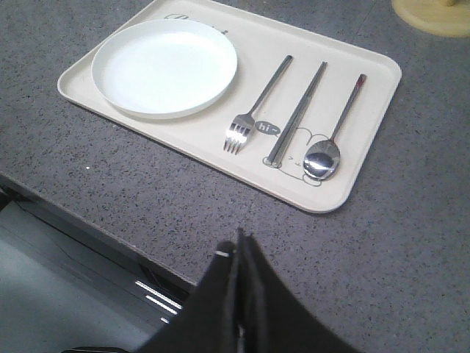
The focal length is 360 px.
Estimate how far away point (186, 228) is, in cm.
35.3
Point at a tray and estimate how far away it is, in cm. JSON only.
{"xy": [261, 40], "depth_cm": 52.0}
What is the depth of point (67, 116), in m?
0.438
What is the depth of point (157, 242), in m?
0.344
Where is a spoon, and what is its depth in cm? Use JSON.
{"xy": [322, 156], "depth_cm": 39.0}
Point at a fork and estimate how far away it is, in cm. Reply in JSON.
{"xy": [239, 130], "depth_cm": 41.0}
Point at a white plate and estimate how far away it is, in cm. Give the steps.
Position in the image: (162, 69)
Edges: (92, 69), (236, 69)
Size in pixels = 236 - 92 = 144 px
True size ≈ 18.3 cm
Distance from the camera = focal length * true size / size in pixels = 360 * 18.3 / 144 = 45.8 cm
